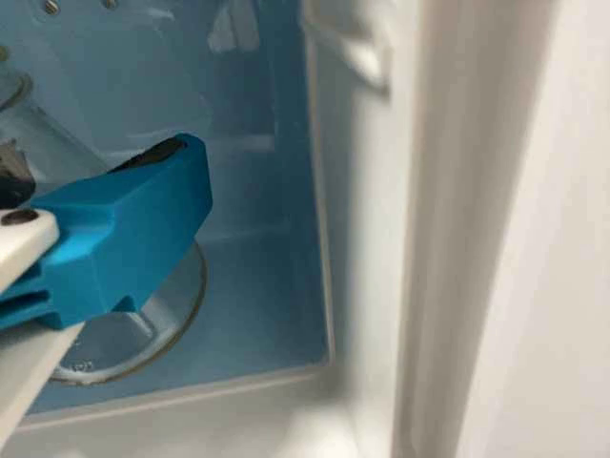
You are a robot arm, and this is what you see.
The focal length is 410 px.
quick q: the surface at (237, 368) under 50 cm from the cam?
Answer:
yep
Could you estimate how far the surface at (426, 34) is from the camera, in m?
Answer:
0.061 m
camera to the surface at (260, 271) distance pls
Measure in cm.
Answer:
27.8 cm
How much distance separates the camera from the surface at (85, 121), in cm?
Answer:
25.5 cm
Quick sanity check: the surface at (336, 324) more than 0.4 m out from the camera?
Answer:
nope
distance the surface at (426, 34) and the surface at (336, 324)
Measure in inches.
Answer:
5.6 in
